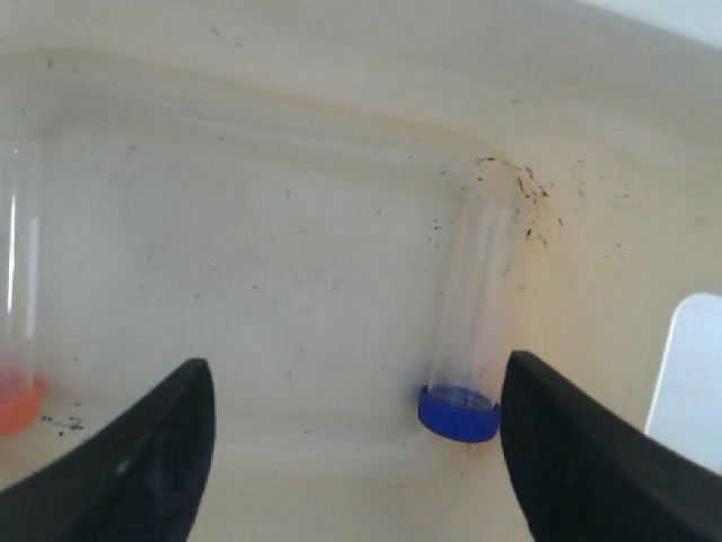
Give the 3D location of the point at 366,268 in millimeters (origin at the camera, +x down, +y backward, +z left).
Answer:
(9, -237, -3)

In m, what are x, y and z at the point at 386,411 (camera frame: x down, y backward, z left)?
(0.073, -0.247, -0.012)

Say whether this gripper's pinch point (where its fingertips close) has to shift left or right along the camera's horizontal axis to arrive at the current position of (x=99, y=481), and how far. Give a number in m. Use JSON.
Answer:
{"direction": "left", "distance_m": 0.033}

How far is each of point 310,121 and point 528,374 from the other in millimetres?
149

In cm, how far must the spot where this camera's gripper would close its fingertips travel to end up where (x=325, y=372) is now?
12.2

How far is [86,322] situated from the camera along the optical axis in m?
0.217

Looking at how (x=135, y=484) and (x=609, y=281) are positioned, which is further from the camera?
(x=609, y=281)

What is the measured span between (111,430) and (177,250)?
0.457 ft

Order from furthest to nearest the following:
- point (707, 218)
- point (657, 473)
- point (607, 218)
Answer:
point (607, 218)
point (707, 218)
point (657, 473)

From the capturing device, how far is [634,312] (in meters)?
0.179

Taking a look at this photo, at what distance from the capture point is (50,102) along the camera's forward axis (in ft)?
0.666

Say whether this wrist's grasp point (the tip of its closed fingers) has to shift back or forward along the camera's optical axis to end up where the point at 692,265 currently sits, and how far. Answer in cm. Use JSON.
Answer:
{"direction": "forward", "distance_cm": 3.9}

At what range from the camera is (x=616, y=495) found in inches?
2.96

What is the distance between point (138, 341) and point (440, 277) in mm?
127

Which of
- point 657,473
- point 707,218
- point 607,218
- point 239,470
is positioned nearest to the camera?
point 657,473

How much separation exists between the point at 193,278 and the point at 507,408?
0.473 ft

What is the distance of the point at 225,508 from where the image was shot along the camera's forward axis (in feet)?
0.750

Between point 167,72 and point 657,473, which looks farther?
point 167,72

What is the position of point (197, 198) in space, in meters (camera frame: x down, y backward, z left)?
(-0.019, -0.219, 0.063)

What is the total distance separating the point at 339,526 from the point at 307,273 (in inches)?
4.22

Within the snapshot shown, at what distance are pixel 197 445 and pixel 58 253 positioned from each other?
0.138 m

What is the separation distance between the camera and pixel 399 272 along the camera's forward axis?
240mm

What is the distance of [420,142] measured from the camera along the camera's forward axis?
0.767 ft

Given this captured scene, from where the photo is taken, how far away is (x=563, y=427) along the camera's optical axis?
91 millimetres

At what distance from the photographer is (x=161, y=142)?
0.214 metres

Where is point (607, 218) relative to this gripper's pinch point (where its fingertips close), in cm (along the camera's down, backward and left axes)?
(-4.2, -6.9, -8.4)

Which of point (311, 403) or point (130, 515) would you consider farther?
point (311, 403)
